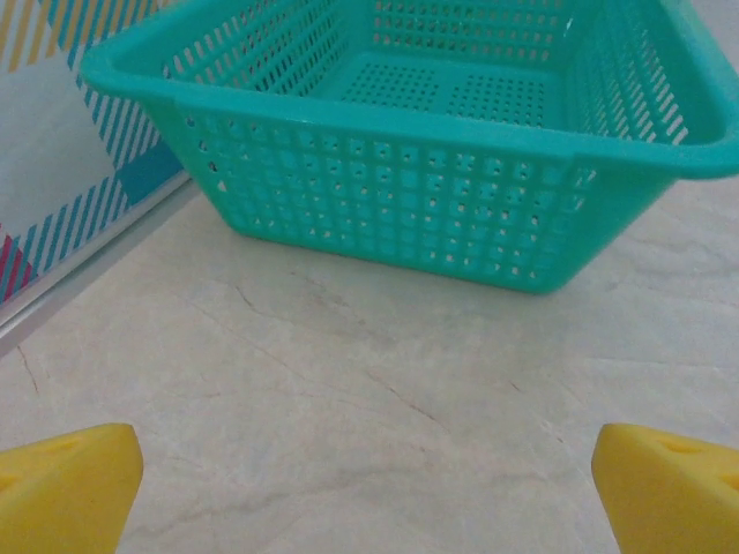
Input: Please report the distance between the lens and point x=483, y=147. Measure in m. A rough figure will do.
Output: about 0.14 m
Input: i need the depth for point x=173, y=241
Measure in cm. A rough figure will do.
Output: about 27 cm
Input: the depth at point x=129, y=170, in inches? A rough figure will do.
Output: about 14 in
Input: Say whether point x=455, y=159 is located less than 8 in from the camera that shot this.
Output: yes
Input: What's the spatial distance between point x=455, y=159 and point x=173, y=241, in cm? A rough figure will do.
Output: about 18 cm
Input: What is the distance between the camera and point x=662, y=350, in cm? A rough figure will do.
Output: about 21 cm
